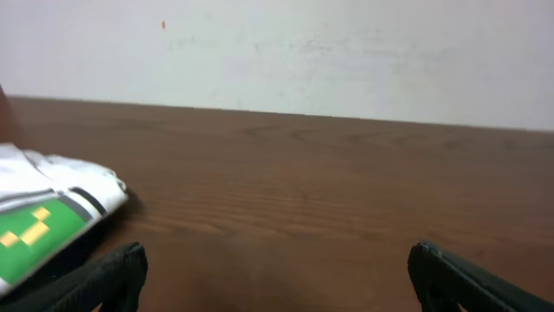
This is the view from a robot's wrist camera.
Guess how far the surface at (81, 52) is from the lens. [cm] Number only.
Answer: 55.8
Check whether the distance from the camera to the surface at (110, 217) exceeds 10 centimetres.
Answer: yes
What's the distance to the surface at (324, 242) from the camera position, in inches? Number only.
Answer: 12.3
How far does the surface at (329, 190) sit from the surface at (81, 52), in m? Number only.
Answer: 0.557
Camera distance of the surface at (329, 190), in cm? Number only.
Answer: 39.5
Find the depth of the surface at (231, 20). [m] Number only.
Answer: 0.511
